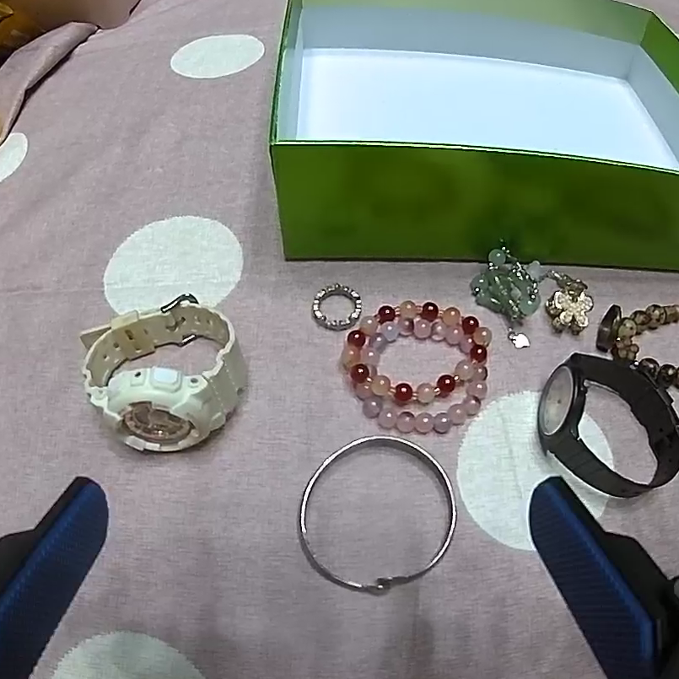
> Depth-wise, the black watch seen at (567, 389) or the green box seen at (402, 69): which comes first?
the black watch
> Looking at this photo, what's the depth of the white watch seen at (154, 408)? Roughly is fine.
7 inches
> Across, is the white watch seen at (154, 408) bigger than 2 inches?
yes
